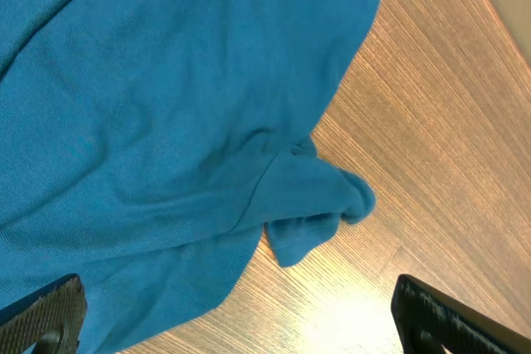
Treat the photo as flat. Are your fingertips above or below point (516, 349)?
above
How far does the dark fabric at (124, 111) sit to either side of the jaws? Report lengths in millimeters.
76 millimeters to the left
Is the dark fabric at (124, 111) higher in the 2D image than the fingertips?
yes
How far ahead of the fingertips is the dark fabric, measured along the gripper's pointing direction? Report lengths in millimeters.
around 135 millimeters
